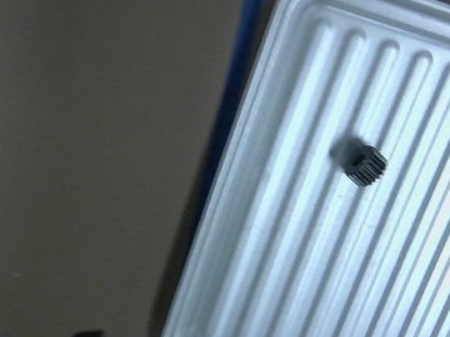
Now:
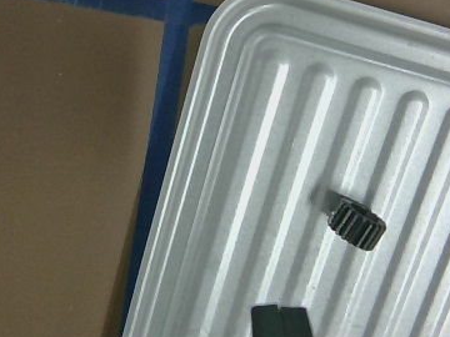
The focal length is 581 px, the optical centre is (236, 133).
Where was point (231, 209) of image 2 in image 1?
[286, 136]
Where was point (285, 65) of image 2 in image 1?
[331, 29]
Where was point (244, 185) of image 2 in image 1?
[296, 118]
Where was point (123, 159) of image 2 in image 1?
[207, 96]
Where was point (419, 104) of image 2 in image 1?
[425, 60]
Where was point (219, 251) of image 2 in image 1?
[274, 167]
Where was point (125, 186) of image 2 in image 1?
[207, 117]
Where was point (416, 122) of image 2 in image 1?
[422, 75]
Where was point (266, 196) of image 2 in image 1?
[312, 127]
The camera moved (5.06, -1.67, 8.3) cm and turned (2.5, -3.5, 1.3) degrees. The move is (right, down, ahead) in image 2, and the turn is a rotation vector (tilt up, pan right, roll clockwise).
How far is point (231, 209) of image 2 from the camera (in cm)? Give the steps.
Match in image 1: (286, 136)
Lens distortion: small
Corrected for the turn = (286, 136) rotated by (-2.5, 3.5, -1.3) degrees = (322, 160)
Disparity in x = 322 − 231 = 91 px
Pixels from centre = 322 − 236 = 86 px
Depth = (focal length × move right − pixels from centre × move ahead) / disparity = (581 × 5.06 − 86 × 8.3) / 91 = (2939.86 − 713.8) / 91 = 2226.06 / 91 = 24.5 cm
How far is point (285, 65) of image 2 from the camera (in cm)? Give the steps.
Match in image 1: (331, 29)
Lens distortion: small
Corrected for the turn = (331, 29) rotated by (-2.5, 3.5, -1.3) degrees = (365, 51)
Disparity in x = 365 − 285 = 80 px
Pixels from centre = 365 − 236 = 129 px
Depth = (focal length × move right − pixels from centre × move ahead) / disparity = (581 × 5.06 − 129 × 8.3) / 80 = (2939.86 − 1070.7) / 80 = 1869.16 / 80 = 23.4 cm
